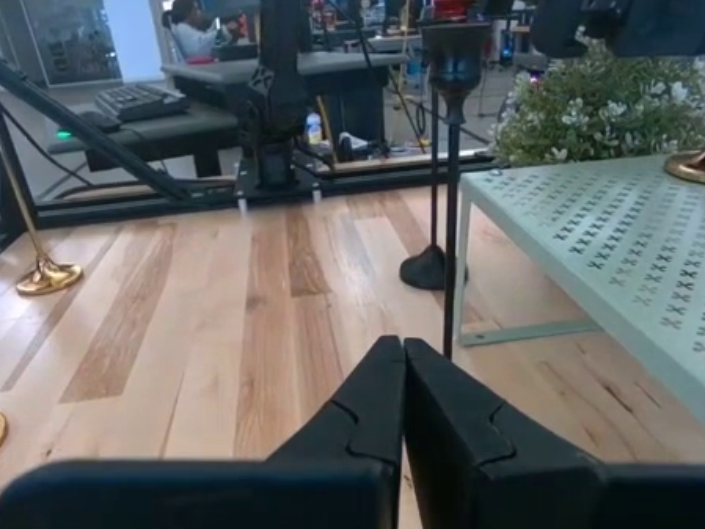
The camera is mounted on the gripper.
[INFO] nearest to cam (the point at 11,299|the point at 544,355): The point at 544,355
[INFO] measured depth of the point at 156,454: 31.7 centimetres
[INFO] point-to-point distance the point at 544,355–the point at 11,299: 52.0 centimetres
[INFO] Euclidean distance the point at 485,192 to the point at 156,454: 26.1 centimetres
[INFO] the point at 485,192 depth value: 31.4 centimetres
[INFO] the point at 624,207 depth (from camera): 27.7 centimetres
[INFO] estimated depth of the point at 555,120: 41.7 centimetres
